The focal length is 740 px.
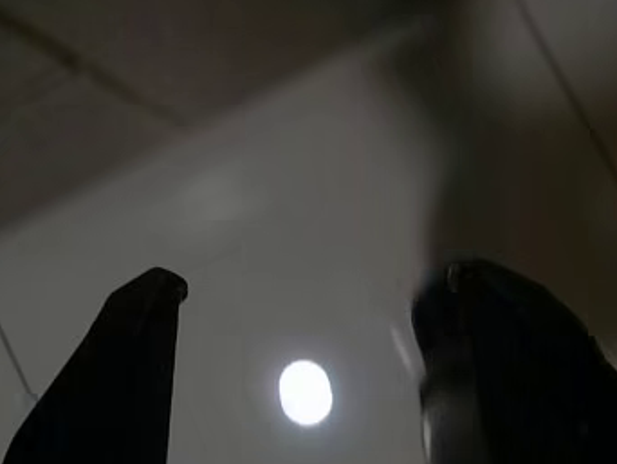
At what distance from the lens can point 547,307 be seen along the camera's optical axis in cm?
9.5

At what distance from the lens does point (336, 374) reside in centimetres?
67.4

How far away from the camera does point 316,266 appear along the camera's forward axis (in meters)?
0.669

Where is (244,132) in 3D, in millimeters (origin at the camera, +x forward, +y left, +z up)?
(667, 60, 92)

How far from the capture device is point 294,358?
0.676 metres

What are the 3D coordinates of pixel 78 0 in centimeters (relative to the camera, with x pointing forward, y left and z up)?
(30.0, 9.9, 9.9)

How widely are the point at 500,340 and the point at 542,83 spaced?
59.5 cm

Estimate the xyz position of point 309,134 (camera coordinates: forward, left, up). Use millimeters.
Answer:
(661, 1, 89)

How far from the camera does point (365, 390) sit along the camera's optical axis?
2.205 ft

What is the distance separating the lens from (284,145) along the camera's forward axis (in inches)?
26.14

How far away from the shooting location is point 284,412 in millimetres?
680

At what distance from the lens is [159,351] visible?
3.76 inches

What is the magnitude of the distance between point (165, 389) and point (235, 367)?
23.41 inches

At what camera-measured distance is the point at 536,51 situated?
644mm
